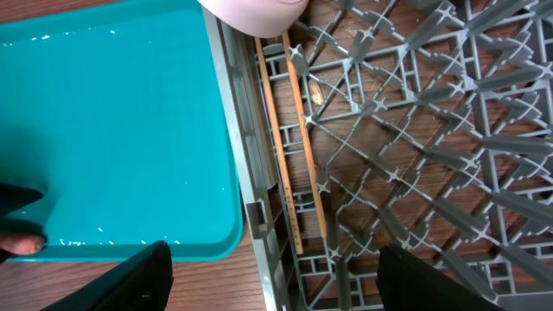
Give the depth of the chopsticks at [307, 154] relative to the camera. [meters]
Roughly 0.280 m from the viewpoint.
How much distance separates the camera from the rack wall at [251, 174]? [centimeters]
Estimated at 22.1 cm.
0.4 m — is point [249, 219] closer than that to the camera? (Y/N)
Y
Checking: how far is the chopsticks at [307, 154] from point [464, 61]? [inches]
Looks like 6.6 in.
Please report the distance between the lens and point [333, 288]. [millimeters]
306 mm or so.
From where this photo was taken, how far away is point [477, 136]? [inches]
I'd say 10.2 in.
